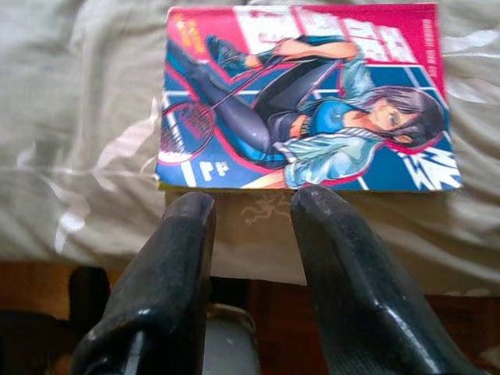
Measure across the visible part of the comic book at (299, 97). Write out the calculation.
Physical size: about 21.6 cm
Opposite edges: (163, 97), (444, 97)
Size in pixels = 444 - 163 = 281 px
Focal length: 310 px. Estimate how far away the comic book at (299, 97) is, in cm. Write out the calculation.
Depth = focal length * physical size / size in pixels = 310 * 21.6 / 281 = 23.8 cm
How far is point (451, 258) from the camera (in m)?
0.248
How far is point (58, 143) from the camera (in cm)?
26.1
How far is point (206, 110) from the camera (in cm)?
24.4
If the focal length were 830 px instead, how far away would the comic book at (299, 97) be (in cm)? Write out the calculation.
Depth = focal length * physical size / size in pixels = 830 * 21.6 / 281 = 63.8 cm
